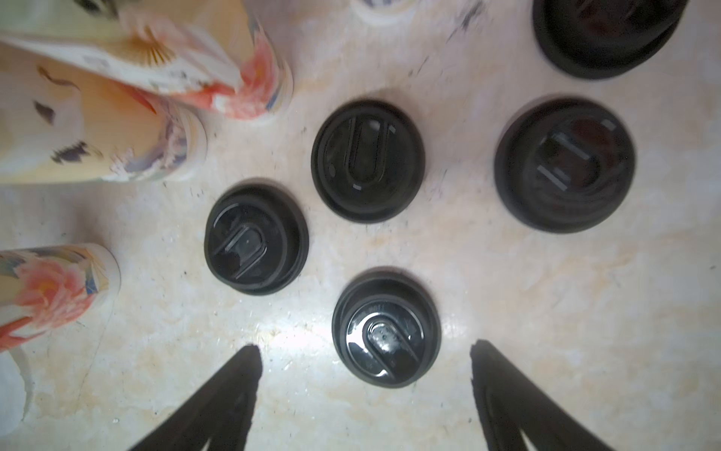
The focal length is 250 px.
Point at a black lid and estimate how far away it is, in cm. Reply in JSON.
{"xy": [369, 155], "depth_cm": 19.0}
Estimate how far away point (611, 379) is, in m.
0.199
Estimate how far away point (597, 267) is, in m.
0.193
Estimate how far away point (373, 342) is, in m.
0.200
